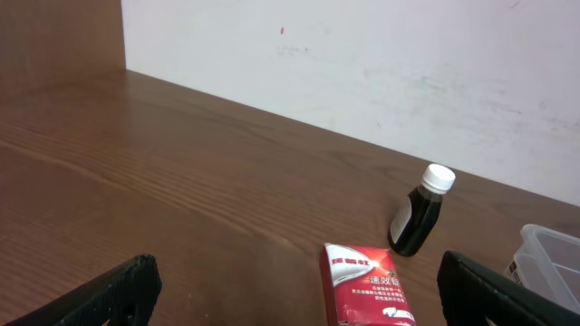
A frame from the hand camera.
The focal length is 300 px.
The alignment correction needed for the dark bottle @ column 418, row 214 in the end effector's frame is 14.1 cm right and 12.3 cm down.
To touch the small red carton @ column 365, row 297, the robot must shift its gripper 6.3 cm right, 13.8 cm down and 10.2 cm forward.
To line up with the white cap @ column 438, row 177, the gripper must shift right.
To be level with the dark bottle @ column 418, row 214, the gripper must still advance 19.9 cm.
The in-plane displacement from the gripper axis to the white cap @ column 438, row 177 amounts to 15.3 cm right and 7.6 cm down.
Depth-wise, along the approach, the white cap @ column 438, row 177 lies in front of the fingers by 20.0 cm.
